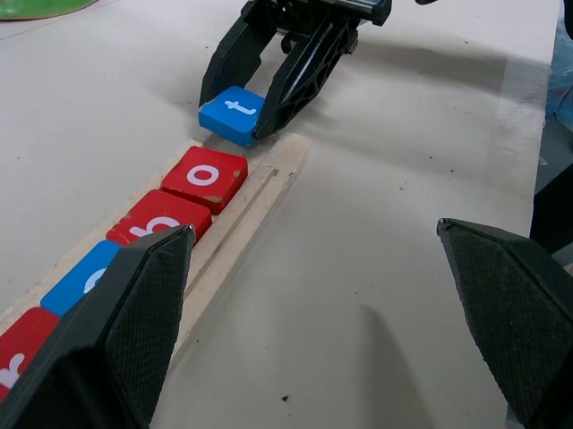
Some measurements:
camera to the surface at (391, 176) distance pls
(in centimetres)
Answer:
18.7 cm.
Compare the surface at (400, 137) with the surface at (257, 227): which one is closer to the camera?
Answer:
The surface at (257, 227).
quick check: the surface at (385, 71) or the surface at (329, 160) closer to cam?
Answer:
The surface at (329, 160).
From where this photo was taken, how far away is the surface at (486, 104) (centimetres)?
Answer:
24.4 cm.
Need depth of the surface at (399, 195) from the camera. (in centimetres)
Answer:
17.8 cm.
